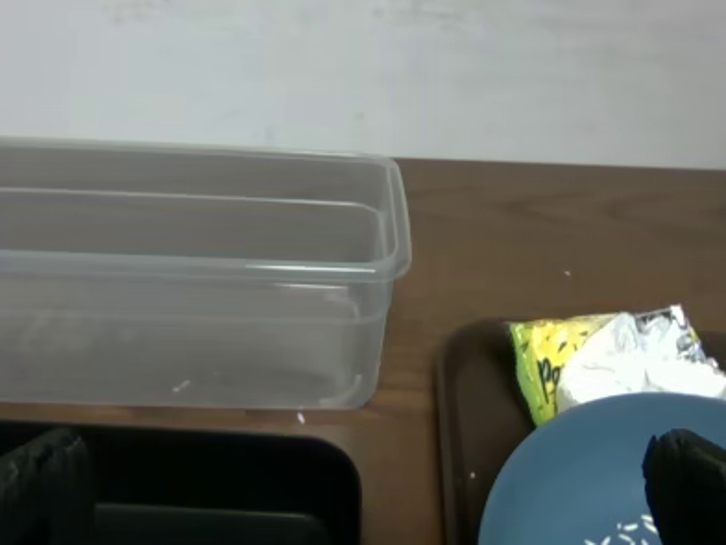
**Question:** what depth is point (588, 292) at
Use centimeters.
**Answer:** 43.3 cm

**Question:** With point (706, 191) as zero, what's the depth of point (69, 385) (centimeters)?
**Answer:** -27.8 cm

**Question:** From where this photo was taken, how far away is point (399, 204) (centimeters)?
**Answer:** 32.0 cm

